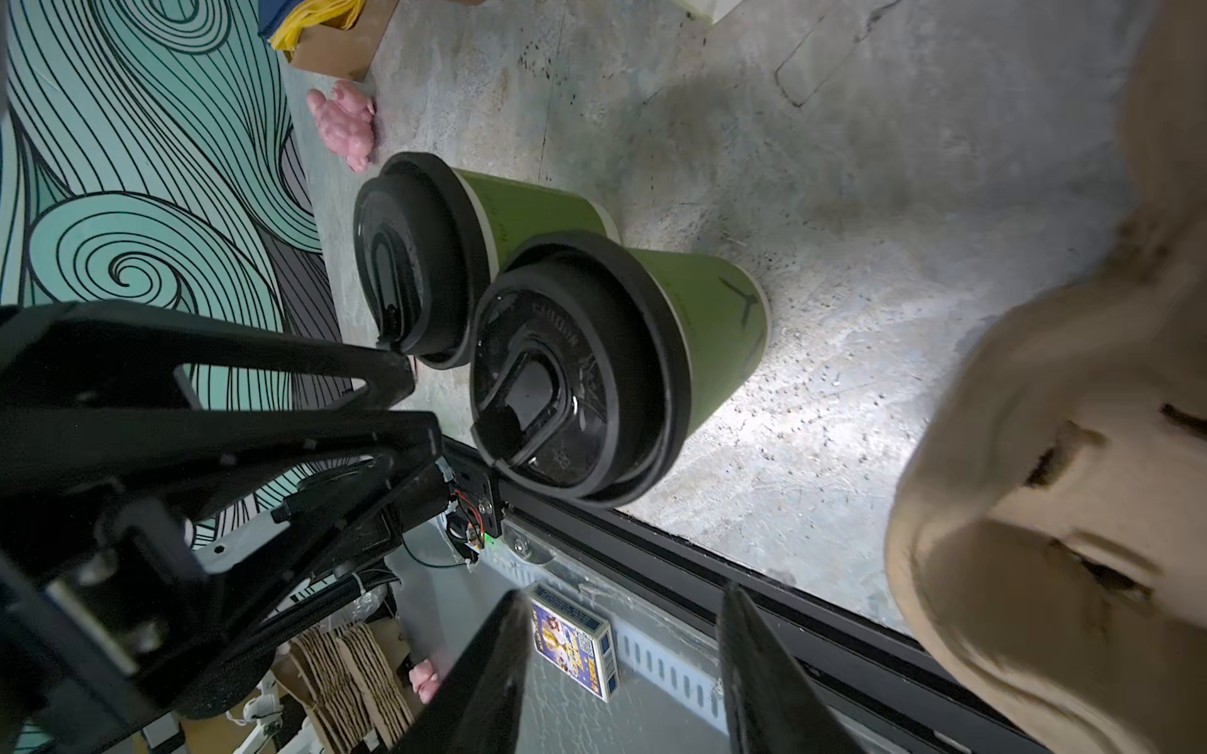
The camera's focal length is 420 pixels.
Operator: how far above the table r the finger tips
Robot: 15 cm
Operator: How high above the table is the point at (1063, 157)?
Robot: 0 cm
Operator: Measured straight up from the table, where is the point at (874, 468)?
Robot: 0 cm
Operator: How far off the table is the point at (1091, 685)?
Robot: 7 cm
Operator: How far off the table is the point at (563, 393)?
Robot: 12 cm
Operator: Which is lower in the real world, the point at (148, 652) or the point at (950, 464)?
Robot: the point at (950, 464)
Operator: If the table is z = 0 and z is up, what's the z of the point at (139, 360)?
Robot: 20 cm
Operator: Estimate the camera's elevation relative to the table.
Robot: 20 cm
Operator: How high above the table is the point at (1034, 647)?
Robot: 7 cm
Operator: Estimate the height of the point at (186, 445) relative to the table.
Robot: 20 cm
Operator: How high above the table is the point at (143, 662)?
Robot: 21 cm
